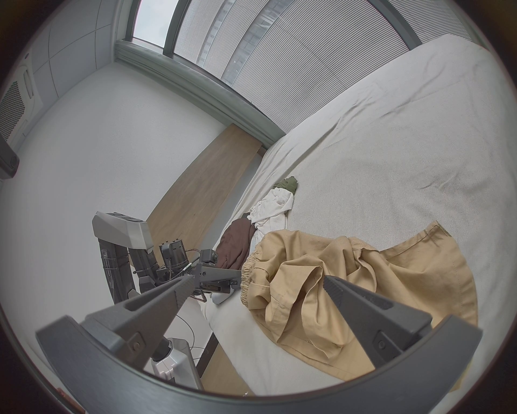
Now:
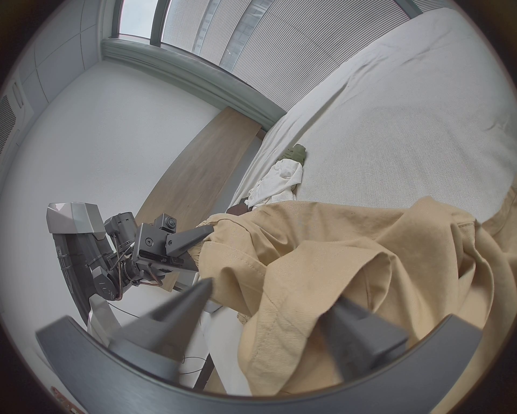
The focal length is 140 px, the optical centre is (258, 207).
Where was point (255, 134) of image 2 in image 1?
[256, 151]
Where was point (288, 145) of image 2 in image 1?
[284, 173]
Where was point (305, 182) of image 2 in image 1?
[294, 208]
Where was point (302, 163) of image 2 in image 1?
[293, 193]
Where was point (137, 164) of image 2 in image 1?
[148, 172]
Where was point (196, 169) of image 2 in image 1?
[202, 182]
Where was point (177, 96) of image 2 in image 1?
[185, 109]
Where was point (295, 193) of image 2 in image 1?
[286, 216]
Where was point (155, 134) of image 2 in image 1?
[165, 145]
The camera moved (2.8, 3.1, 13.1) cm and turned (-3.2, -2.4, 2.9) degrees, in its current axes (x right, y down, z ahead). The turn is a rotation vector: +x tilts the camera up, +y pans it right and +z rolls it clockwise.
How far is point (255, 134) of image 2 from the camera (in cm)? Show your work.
Same point in image 1: (256, 151)
Lens distortion: too large to triangulate
Estimated depth ~ 116.8 cm
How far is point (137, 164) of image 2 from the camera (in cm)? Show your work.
Same point in image 1: (148, 172)
Lens distortion: too large to triangulate
Estimated depth ~ 74.6 cm
